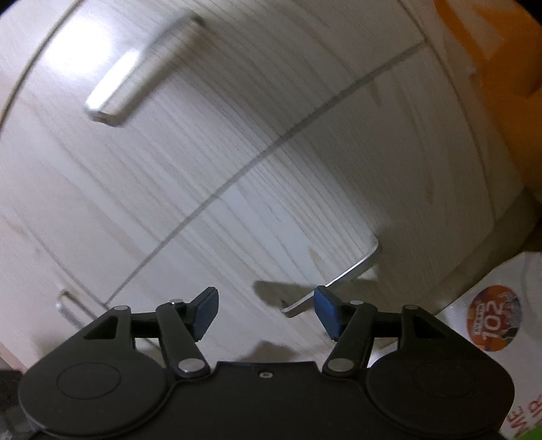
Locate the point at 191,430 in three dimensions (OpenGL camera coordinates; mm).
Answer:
(-14, -39, -35)

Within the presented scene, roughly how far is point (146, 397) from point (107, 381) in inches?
0.46

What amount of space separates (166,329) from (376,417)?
0.213ft

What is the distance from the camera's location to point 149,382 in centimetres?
4.6

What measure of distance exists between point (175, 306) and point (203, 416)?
6.1 cm

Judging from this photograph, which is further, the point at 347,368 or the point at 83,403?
the point at 347,368

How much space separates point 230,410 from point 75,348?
0.160 ft

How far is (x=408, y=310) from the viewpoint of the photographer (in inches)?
3.16

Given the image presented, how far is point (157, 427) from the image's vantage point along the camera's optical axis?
0.034m

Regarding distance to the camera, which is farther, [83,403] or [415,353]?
[415,353]

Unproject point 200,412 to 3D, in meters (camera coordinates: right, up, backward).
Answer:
(-0.013, -0.038, -0.041)

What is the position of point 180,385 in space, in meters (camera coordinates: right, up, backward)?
(-0.020, -0.037, -0.048)

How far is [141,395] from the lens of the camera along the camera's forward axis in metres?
0.041

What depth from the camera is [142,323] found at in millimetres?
80

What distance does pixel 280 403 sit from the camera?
44mm

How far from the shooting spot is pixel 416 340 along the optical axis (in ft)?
0.199

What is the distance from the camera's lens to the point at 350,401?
4.3 cm

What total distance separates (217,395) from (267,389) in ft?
0.038

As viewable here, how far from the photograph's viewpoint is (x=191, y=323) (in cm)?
9.0
